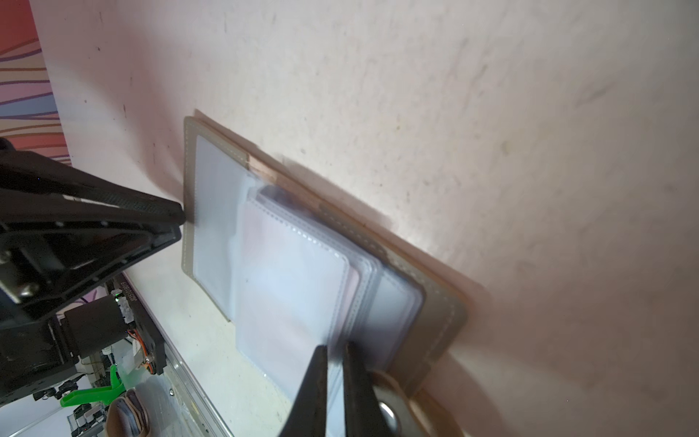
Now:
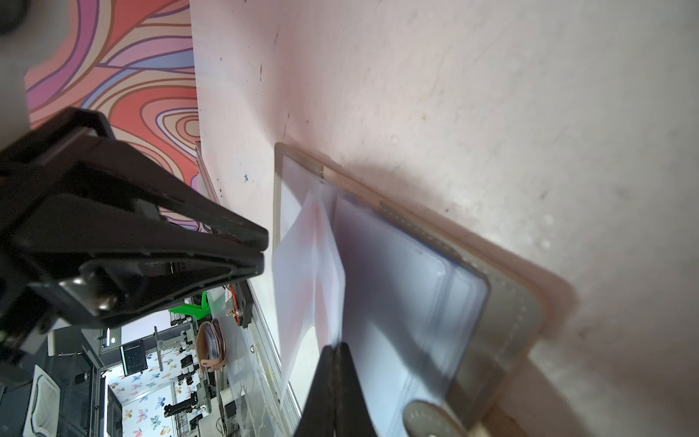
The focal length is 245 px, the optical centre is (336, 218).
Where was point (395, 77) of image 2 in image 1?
[209, 104]
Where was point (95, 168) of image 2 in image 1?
moved
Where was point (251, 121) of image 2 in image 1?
[124, 156]
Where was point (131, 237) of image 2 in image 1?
moved
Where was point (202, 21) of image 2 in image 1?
[58, 64]
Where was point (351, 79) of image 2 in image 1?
[187, 109]
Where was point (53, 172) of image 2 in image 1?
moved
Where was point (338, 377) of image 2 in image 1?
on the gripper
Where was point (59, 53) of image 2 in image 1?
out of view
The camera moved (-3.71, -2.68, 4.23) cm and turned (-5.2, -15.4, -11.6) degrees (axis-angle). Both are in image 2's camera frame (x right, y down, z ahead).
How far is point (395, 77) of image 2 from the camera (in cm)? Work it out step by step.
Same point in image 1: (209, 104)
Lens distortion: small, but non-square pixels can throw off triangulation
Depth by eye ≈ 8.6 cm
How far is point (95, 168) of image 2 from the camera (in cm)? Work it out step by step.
Same point in image 1: it moved, so can't triangulate
Depth by eye ≈ 10.0 cm
